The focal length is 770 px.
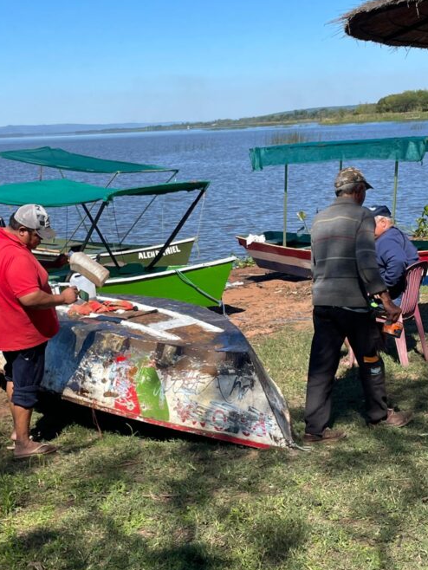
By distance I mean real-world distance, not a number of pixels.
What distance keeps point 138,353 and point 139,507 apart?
1412 mm

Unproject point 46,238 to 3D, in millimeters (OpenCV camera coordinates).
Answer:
(-1162, -321, 5261)

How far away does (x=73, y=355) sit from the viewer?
6.00 metres

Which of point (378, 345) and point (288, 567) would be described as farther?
point (378, 345)

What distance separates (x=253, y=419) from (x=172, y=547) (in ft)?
4.72

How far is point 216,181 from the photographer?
41.8 meters

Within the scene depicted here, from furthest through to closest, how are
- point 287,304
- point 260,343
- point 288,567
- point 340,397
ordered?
1. point 287,304
2. point 260,343
3. point 340,397
4. point 288,567

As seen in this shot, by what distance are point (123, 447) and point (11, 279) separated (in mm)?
1498

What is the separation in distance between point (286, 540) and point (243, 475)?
2.90 feet

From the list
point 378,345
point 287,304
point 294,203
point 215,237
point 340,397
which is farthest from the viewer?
point 294,203

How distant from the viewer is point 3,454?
18.4 feet

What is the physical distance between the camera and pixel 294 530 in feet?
13.8

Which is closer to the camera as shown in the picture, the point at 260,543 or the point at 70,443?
the point at 260,543

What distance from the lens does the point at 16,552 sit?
4118 millimetres

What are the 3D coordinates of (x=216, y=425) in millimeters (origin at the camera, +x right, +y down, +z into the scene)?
(14, 991, 5415)

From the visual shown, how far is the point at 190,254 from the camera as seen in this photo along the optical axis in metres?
16.3

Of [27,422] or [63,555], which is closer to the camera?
[63,555]

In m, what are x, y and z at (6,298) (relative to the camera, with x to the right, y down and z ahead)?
(-1.41, 0.09, 5.14)

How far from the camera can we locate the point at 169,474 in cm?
505

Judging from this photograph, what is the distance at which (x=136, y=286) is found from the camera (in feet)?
36.1

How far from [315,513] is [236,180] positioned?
126 ft

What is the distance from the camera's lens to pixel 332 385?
17.8 ft

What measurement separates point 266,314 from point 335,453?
21.0 ft
